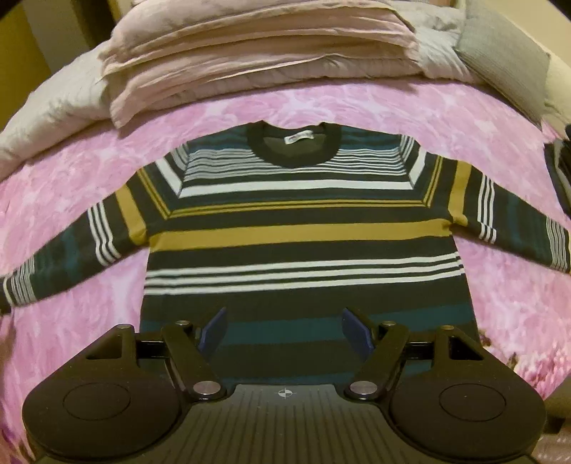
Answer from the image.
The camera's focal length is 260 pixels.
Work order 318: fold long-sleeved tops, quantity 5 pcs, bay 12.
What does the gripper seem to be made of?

Black plastic or metal

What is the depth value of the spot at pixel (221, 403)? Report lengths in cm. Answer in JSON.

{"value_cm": 5.4}

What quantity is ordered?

The quantity ordered is 5 pcs.

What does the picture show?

A dark long-sleeved top with white and mustard stripes lies spread out on a pink patterned bed cover, with folded bedding behind it and a black gripper in front.

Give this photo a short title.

Striped top laid out on a bed

